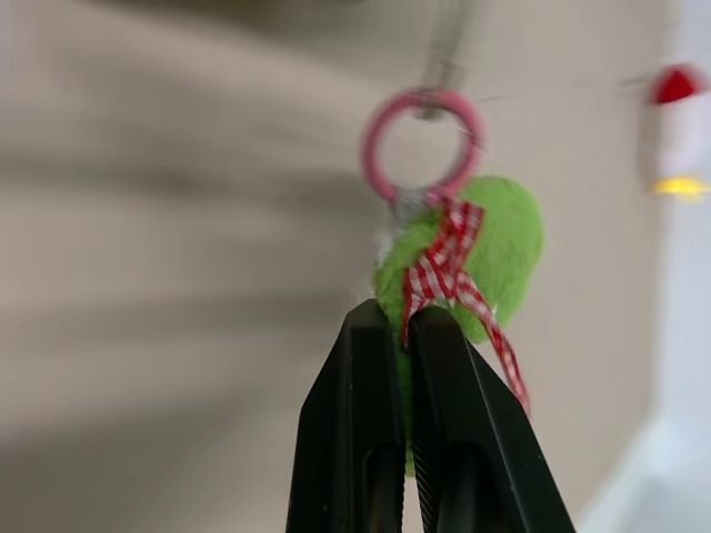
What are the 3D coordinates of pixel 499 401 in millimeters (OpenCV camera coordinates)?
(24, 21, 68)

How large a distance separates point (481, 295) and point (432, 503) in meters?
0.049

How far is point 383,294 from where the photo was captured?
3.55 inches

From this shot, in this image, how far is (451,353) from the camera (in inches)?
2.90

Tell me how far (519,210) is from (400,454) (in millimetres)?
76

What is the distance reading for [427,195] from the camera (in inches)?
3.97

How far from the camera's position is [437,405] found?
6.5 cm

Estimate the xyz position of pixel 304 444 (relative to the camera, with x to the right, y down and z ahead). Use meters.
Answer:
(-0.007, 0.026, 0.064)

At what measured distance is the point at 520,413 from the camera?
0.222 ft

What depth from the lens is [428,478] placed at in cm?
7.0

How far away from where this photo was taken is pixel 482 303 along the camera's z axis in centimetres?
10.2

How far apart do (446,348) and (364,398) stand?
18 mm

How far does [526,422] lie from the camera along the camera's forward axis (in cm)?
6.7

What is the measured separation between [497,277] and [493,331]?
0.013m

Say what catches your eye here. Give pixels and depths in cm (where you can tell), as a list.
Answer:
- small lime-green fuzzy plush keychain (473, 251): 10.5 cm
- red-and-white checked ribbon (446, 268): 9.4 cm
- pink ring (422, 142)
